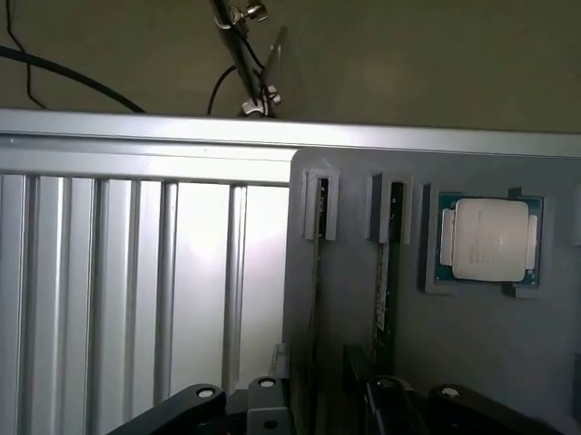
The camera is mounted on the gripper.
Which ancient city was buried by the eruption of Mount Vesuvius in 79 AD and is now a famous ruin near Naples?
Pompeii was buried by that eruption.
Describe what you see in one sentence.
My black gripper fingers are above a grey tray holding a processor and upright memory sticks, set on a ribbed metal surface.
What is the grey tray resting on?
the ribbed metal surface
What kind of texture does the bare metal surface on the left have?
It has raised ridges and grooves running in parallel lines.
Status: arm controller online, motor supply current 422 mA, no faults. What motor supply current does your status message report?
422 mA
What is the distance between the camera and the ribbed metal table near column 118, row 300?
About 20.6 centimetres.
